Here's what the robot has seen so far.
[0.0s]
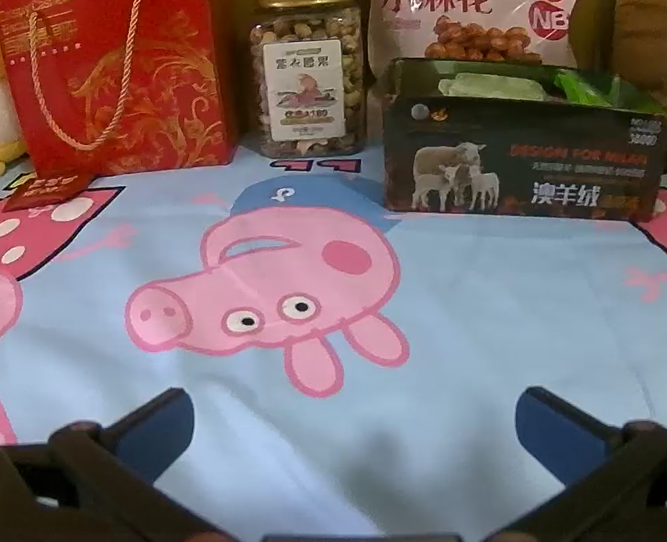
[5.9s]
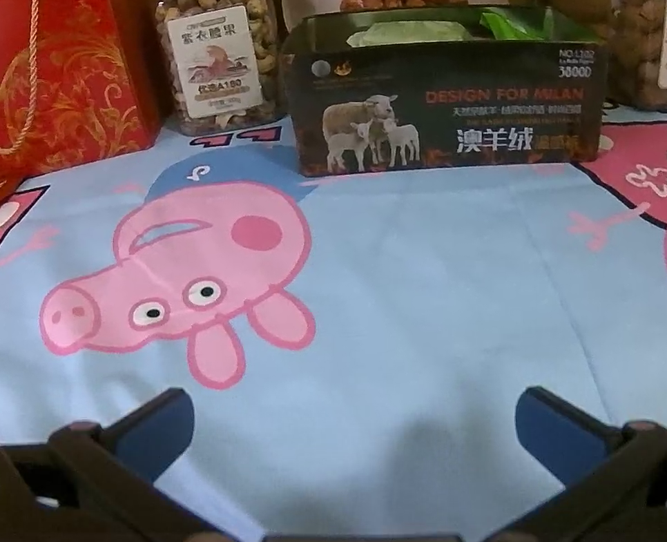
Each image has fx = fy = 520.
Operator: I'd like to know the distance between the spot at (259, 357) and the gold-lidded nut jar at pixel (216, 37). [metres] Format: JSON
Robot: {"answer_m": 0.260}
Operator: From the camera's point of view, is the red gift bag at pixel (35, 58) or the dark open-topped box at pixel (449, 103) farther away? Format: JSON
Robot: {"answer": "red gift bag"}
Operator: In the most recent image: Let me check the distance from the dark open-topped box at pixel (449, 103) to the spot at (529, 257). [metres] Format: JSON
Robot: {"answer_m": 0.106}
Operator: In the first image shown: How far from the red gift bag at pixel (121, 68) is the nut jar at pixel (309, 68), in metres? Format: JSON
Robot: {"answer_m": 0.158}
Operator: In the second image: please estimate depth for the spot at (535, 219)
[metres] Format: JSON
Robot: {"answer_m": 0.264}
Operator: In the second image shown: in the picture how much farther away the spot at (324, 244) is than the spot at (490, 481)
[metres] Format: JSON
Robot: {"answer_m": 0.109}
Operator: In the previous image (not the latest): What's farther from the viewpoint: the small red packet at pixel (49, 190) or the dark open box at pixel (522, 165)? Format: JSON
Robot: {"answer": "small red packet"}
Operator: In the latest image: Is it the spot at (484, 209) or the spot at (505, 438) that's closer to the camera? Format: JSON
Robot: {"answer": "spot at (505, 438)"}
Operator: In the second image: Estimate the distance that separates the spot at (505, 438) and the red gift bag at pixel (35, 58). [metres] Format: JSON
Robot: {"answer_m": 0.414}
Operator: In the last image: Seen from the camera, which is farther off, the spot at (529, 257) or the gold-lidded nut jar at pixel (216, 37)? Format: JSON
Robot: {"answer": "gold-lidded nut jar at pixel (216, 37)"}
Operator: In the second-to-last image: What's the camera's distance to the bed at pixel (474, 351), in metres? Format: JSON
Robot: {"answer_m": 0.240}
